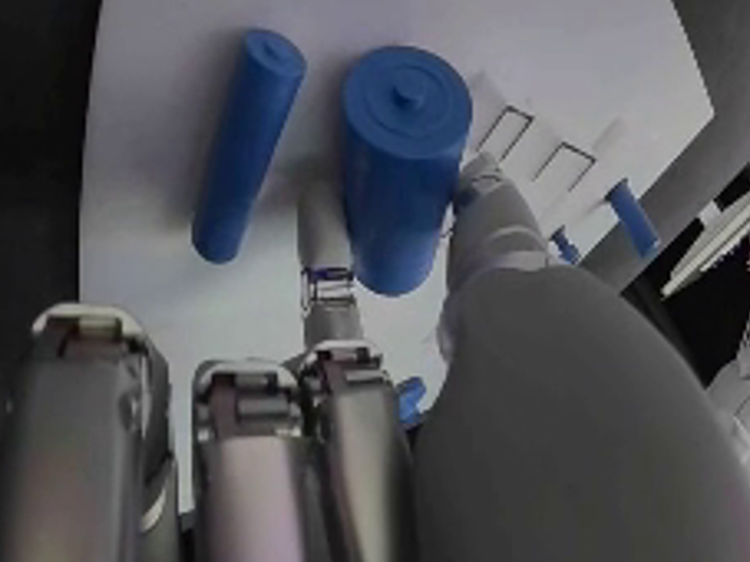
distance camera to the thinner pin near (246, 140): 0.090 m
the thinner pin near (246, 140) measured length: 0.051 m
